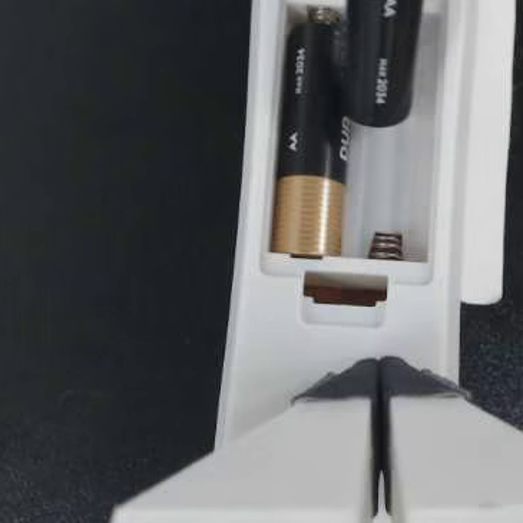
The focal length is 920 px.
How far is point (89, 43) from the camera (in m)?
0.200
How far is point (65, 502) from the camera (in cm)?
18.9
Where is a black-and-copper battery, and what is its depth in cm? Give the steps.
Pixel: (314, 142)
Opposite edges: (279, 130), (349, 135)
Size in pixels = sqrt((349 - 279)**2 + (135 - 130)**2) = 70 px
Actual size ~ 1.4 cm
Depth = focal length * actual size / size in pixels = 920 * 1.4 / 70 = 18.4 cm
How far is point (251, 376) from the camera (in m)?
0.165
